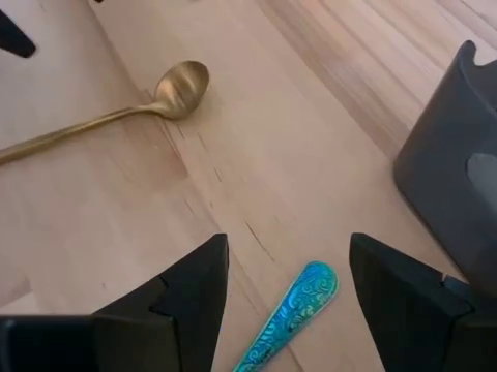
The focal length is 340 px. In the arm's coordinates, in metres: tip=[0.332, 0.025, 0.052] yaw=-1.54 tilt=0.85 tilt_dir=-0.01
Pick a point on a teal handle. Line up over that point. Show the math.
Teal handle: at (312, 290)
Spot straight below the gripper: (278, 289)
Gap right in the picture ≈ 0.017 m
Gap up in the picture ≈ -0.002 m
Picture right, in the arm's axes = (cos(yaw), sin(yaw)) = (cos(-1.54), sin(-1.54)) = (0.031, -1.000)
Picture up, in the arm's axes = (-sin(yaw), cos(yaw)) = (1.000, 0.031)
Move = gap right · picture right + gap up · picture up = 0.017 · (0.031, -1.000) + (-0.002) · (1.000, 0.031) = (-0.001, -0.017) m
Target = tip + move = (0.332, 0.025) + (-0.001, -0.017) = (0.331, 0.008) m
Length of the move = √((-0.001)² + (-0.017)²) = 0.017 m
Already lined up (within 0.02 m)? 0.017 < 0.02, so yes
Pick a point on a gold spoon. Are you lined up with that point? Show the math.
Gold spoon: at (180, 88)
Spot straight below the gripper: (278, 289)
Gap right in the picture ≈ -0.059 m
Gap up in the picture ≈ 0.117 m
Picture right, in the arm's axes = (cos(yaw), sin(yaw)) = (cos(-1.54), sin(-1.54)) = (0.031, -1.000)
Picture up, in the arm's axes = (-sin(yaw), cos(yaw)) = (1.000, 0.031)
Move = gap right · picture right + gap up · picture up = -0.059 · (0.031, -1.000) + 0.117 · (1.000, 0.031) = (0.115, 0.063) m
Target = tip + move = (0.332, 0.025) + (0.115, 0.063) = (0.447, 0.088) m
Length of the move = √(0.115² + 0.063²) = 0.131 m
Lined up (within 0.02 m)? 0.131 ≥ 0.02, so no
